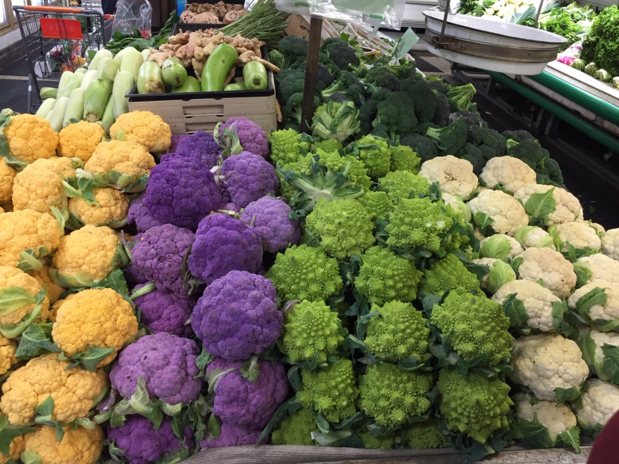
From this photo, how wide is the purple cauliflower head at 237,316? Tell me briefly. Looks like 0.154 m.
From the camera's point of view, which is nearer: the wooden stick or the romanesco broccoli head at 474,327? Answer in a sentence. The romanesco broccoli head is the nearer one.
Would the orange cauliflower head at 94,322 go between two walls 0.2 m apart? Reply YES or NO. YES
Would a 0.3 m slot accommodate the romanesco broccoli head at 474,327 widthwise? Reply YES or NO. YES
